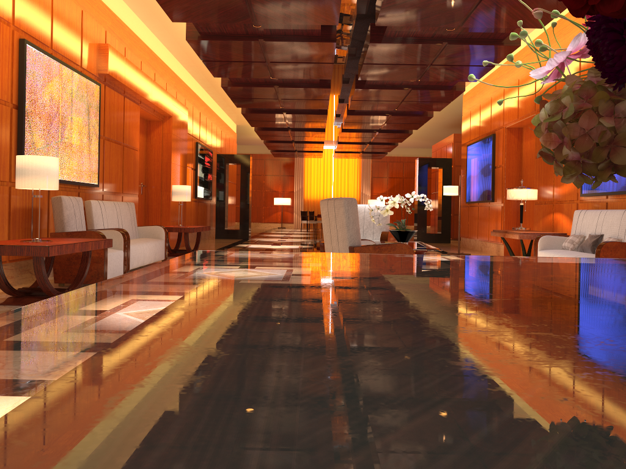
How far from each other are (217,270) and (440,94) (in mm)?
10809

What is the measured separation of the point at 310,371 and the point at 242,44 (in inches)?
319

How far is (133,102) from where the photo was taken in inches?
360

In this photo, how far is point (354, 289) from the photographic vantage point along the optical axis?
0.65 metres

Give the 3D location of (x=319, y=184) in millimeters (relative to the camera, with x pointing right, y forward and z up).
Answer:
(324, 27352, 1422)

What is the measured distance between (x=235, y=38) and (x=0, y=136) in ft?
11.8

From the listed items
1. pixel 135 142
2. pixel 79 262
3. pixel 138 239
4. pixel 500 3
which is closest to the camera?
pixel 79 262

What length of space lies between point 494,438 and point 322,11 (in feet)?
22.4

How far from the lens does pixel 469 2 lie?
622 centimetres

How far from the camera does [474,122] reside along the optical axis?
13.1 m

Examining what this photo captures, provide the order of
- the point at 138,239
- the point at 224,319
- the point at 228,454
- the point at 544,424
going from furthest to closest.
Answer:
the point at 138,239 > the point at 224,319 > the point at 544,424 > the point at 228,454

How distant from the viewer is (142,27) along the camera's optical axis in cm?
968

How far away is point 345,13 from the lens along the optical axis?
29.6 feet

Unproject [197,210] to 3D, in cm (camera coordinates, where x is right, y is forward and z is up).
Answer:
(-303, 1419, 6)

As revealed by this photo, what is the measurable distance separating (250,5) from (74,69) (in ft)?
7.73

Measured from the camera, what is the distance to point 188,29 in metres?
7.79

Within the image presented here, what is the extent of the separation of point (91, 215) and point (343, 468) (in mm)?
7202

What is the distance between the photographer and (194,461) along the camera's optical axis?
199 mm

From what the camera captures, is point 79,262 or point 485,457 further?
point 79,262

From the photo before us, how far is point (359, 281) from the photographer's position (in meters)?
0.73

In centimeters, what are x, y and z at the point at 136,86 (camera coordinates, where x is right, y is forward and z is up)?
(-288, 880, 206)

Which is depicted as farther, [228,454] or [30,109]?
[30,109]
